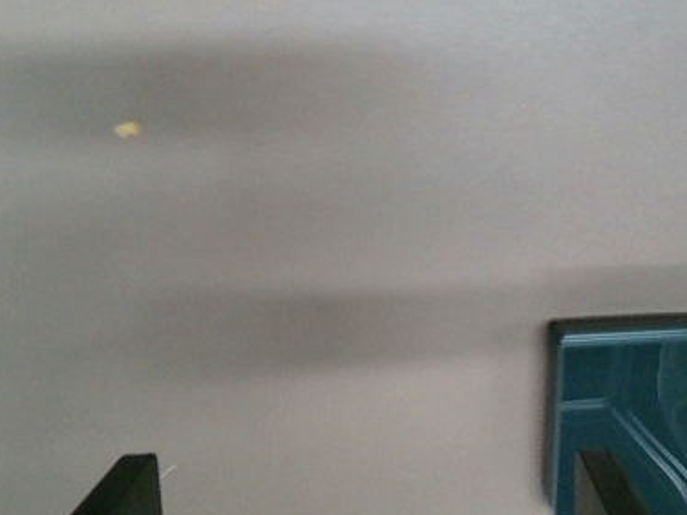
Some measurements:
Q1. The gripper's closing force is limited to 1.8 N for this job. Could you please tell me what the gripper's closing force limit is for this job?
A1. The closing force limit is 1.8 N.

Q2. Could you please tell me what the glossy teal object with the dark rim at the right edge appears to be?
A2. It appears to be a shallow tray or container, only partly in view.

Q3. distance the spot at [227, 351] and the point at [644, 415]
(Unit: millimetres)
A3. approximately 159 mm

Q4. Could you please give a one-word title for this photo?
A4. Tabletop

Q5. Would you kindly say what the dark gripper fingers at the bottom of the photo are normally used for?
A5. They are normally used for grasping and holding objects.

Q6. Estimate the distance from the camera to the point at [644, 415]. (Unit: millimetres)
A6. approximately 264 mm

